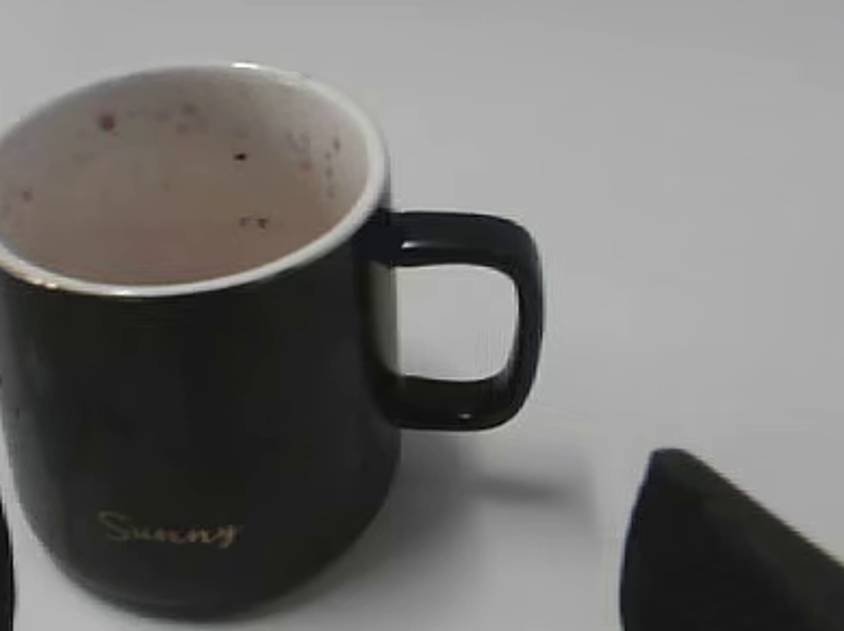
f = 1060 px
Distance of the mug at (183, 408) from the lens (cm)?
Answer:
The mug at (183, 408) sits about 18.6 cm away.
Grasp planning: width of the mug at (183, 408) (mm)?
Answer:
Around 98 mm across.
